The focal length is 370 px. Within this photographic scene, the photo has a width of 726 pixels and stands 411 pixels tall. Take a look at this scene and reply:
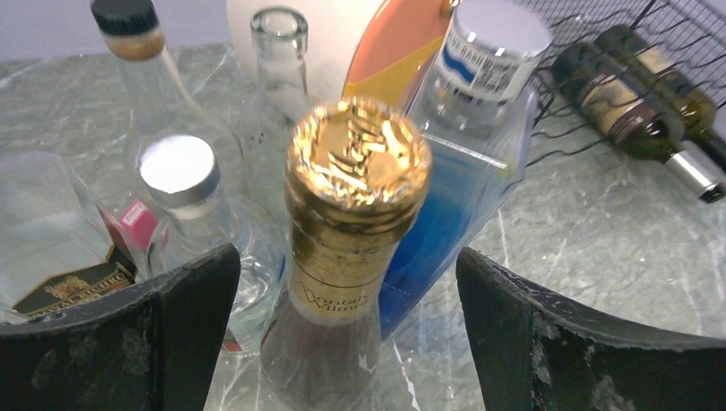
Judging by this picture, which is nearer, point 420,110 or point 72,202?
point 420,110

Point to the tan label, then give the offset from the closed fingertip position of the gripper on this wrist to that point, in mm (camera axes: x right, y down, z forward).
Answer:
(616,107), offset (360, -157, 359)

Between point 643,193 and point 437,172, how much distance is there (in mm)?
522

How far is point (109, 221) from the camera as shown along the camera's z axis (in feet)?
0.771

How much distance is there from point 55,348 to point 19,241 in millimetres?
176

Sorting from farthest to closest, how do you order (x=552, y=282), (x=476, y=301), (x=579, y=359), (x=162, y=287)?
1. (x=552, y=282)
2. (x=476, y=301)
3. (x=162, y=287)
4. (x=579, y=359)

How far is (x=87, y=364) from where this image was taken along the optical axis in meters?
0.066

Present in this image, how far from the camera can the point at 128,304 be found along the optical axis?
0.272 feet

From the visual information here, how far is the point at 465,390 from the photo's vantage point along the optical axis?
35.1cm

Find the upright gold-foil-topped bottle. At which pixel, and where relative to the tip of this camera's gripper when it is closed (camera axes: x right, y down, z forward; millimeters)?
(355, 163), offset (5, -27, -69)

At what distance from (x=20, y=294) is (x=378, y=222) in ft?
0.744

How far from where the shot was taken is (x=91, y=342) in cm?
6.7

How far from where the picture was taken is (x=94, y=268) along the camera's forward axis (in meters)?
0.215

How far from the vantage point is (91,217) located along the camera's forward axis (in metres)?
0.207

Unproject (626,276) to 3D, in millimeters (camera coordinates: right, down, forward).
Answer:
(319, 84, 442)

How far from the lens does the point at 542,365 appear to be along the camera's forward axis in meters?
0.078

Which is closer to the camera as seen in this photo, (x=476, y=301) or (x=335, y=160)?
(x=335, y=160)

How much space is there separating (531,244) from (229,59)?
0.490 metres

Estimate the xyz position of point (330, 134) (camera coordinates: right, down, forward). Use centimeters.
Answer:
(-0.7, -1.6, 8.3)
